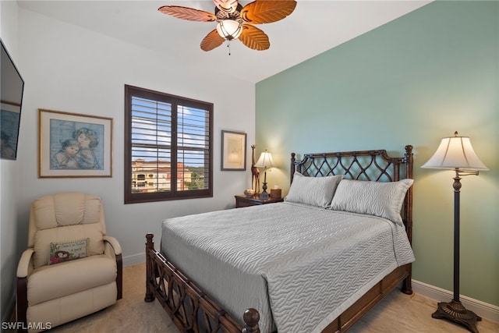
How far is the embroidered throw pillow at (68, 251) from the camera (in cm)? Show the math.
Endpoints: (49, 253), (88, 248)
True size ≈ 36.7 cm
Size in pixels = sqrt((88 - 49)^2 + (253 - 248)^2) = 39 px
Focal length ≈ 220 px
Depth = focal length * true size / size in pixels = 220 * 36.7 / 39 = 207.0 cm
